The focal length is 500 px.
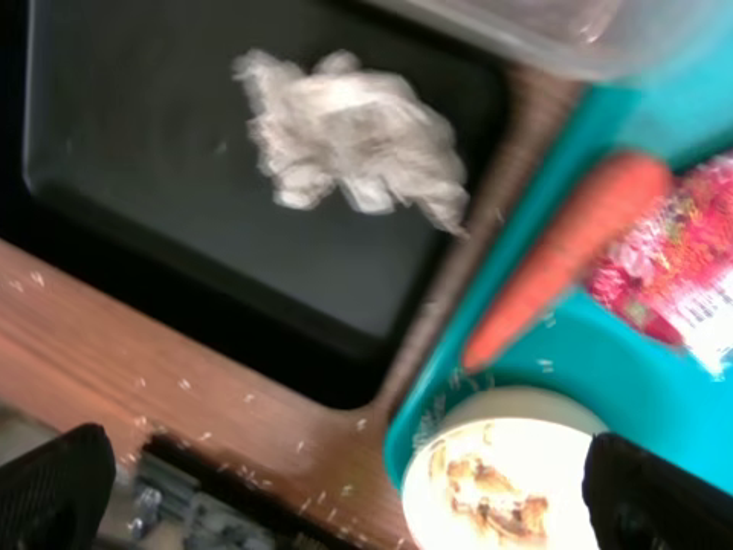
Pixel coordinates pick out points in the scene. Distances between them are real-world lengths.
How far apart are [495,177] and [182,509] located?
30.1 cm

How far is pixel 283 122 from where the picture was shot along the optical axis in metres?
0.242

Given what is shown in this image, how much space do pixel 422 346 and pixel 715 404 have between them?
0.472 feet

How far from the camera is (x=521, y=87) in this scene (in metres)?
0.216

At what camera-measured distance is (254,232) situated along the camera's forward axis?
0.275m

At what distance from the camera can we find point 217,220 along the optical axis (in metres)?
0.279

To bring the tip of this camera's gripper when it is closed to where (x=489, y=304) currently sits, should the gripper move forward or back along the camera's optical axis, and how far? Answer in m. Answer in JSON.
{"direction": "forward", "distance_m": 0.147}

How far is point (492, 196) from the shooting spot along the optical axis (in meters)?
0.237

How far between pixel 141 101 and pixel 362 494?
0.276 meters

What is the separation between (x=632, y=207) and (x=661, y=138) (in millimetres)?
36

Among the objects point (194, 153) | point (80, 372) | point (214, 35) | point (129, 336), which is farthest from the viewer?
point (80, 372)

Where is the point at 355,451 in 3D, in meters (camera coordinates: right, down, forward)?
(-0.008, 0.113, 0.317)

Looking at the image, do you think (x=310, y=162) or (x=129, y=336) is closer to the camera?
(x=310, y=162)

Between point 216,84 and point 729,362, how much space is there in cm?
28.2

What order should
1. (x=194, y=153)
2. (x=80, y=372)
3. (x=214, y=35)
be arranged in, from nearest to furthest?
(x=214, y=35) < (x=194, y=153) < (x=80, y=372)

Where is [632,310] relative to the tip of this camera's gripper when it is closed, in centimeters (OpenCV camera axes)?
(11.6, -1.9, 11.5)

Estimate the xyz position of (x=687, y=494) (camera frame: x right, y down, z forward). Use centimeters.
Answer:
(4.5, 3.1, 7.0)

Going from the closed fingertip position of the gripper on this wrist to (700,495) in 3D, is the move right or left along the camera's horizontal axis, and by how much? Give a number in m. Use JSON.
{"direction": "right", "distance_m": 0.050}

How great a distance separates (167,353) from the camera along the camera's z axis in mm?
329

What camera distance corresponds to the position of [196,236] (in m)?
0.286

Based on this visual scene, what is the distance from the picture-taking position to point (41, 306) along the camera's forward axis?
0.345 m

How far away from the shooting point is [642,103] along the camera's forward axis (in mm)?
205

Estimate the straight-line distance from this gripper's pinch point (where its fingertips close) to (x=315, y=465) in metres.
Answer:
0.257

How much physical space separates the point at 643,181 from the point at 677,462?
15.9 cm

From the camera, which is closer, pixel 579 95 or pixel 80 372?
pixel 579 95

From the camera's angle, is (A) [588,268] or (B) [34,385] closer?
(A) [588,268]

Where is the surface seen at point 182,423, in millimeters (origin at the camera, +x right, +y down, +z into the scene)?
(-133, 107, 352)
